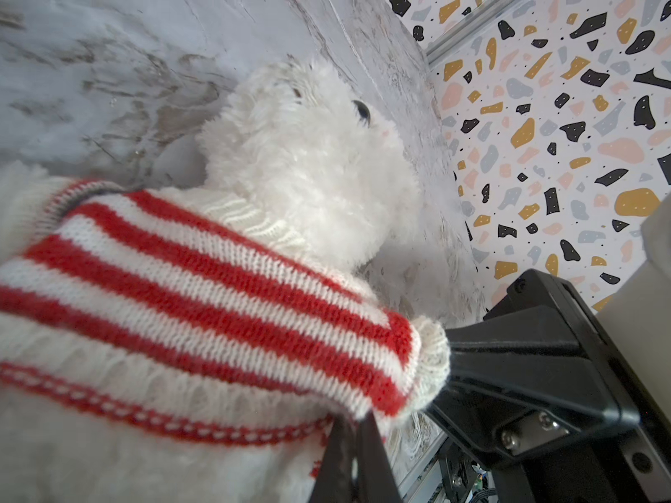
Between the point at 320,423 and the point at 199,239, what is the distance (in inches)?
2.70

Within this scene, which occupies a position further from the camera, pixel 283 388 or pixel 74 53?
pixel 74 53

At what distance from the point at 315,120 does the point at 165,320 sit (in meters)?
0.097

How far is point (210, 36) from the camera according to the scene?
0.236 metres

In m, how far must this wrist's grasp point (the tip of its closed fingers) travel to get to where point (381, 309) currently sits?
0.038

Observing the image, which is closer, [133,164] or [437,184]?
[133,164]

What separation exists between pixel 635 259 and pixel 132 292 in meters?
0.785

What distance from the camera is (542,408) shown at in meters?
0.095

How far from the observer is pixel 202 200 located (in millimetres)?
107

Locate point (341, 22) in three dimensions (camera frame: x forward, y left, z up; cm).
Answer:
(40.8, -1.1, 29.8)

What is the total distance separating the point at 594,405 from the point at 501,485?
0.200 ft

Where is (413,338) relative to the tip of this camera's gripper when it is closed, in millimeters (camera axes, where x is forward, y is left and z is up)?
(9, -23, 25)

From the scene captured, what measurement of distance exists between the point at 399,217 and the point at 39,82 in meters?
0.192

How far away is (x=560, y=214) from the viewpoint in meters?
0.592

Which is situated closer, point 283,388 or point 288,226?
point 283,388

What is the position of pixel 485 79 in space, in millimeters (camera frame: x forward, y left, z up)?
(683, -367, 392)

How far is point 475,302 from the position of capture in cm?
56.8

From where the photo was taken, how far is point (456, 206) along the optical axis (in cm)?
61.1

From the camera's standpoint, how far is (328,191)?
5.24 inches

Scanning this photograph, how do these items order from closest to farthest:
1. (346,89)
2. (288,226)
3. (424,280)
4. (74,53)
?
(288,226) < (346,89) < (74,53) < (424,280)

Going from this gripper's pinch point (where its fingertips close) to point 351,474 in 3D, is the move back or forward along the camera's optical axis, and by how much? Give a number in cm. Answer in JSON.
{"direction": "back", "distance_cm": 2.4}

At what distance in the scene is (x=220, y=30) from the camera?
0.802 feet

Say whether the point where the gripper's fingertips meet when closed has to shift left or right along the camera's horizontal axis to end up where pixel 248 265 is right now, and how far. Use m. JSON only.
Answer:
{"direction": "left", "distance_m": 0.034}

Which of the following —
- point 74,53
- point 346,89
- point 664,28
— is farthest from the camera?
point 664,28

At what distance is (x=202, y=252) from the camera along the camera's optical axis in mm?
95

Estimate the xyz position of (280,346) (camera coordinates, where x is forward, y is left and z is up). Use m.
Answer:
(0.087, 0.016, -0.028)

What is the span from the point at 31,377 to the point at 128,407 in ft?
0.082
